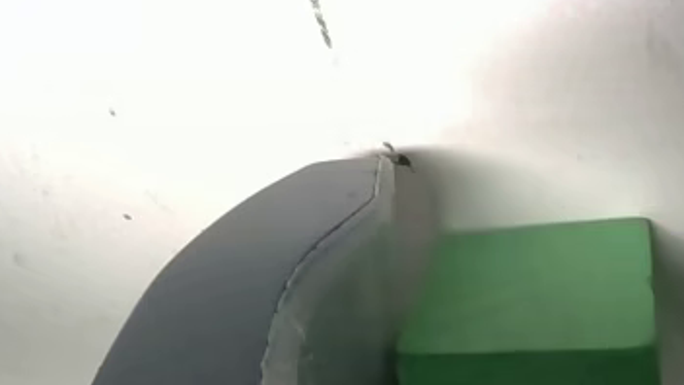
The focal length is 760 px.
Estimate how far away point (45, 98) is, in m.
0.161
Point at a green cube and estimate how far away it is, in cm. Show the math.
Position in the image: (529, 343)
Opposite edges: (398, 351), (658, 337)
Apparent size = √((658 − 398)² + (351 − 337)²) = 260 px
Real size ≈ 3.9 cm
Depth = focal length × real size ÷ apparent size = 760 × 3.9 ÷ 260 = 11.4 cm
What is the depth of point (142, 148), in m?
0.160
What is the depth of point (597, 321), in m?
0.115
